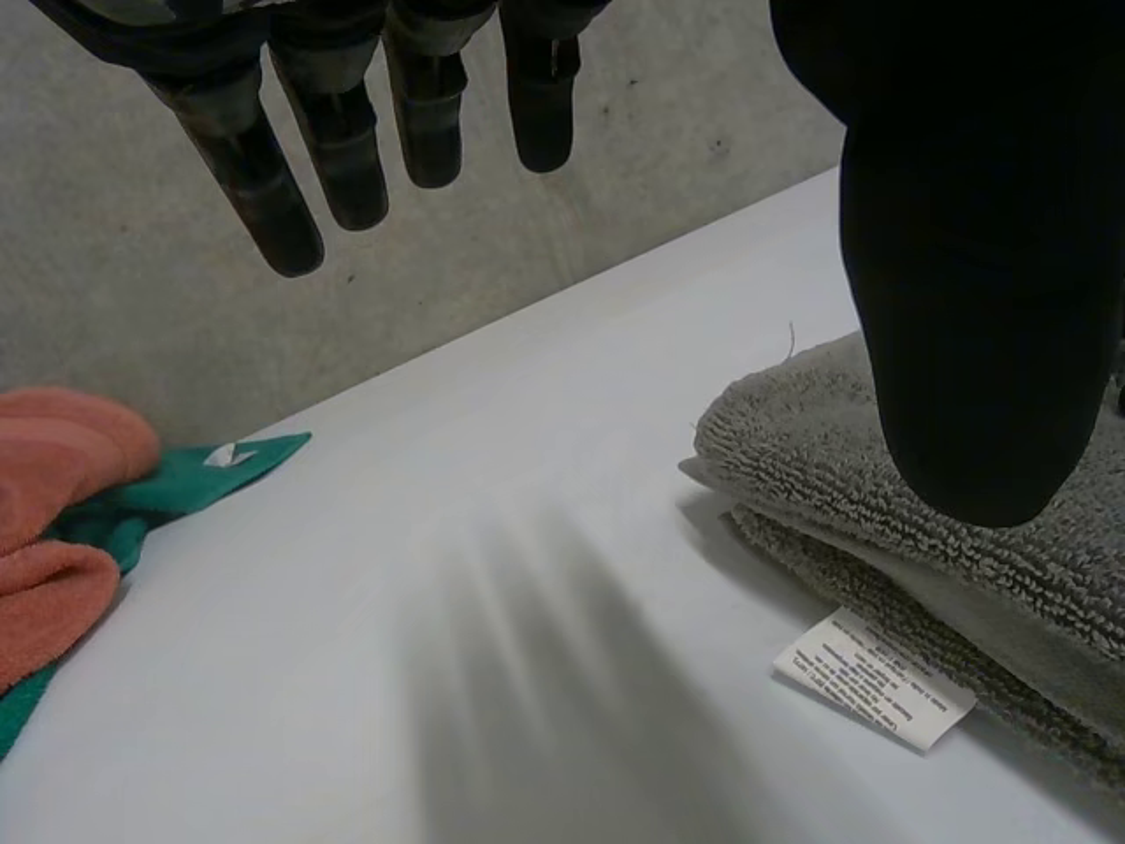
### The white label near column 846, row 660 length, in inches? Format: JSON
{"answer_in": 1.9}

